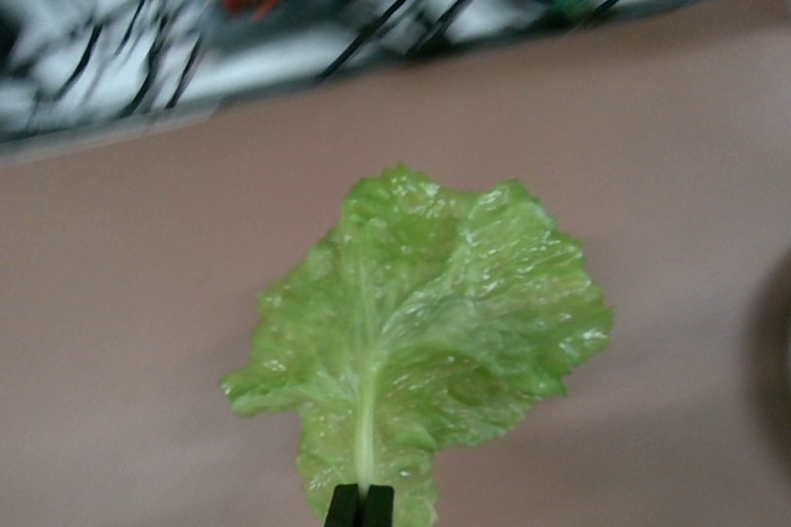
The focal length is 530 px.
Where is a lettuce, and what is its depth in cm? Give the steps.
Location: (427, 345)
Edges: (298, 468), (537, 201)
Span in the image = √((537 − 298)² + (468 − 201)²) = 358 px
Physical span ≈ 12.4 cm
Distance = focal length × physical span / span in the image = 530 × 12.4 / 358 = 18.4 cm
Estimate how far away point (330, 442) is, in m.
0.170
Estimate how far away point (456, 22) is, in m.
0.331
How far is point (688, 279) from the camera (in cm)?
31.3
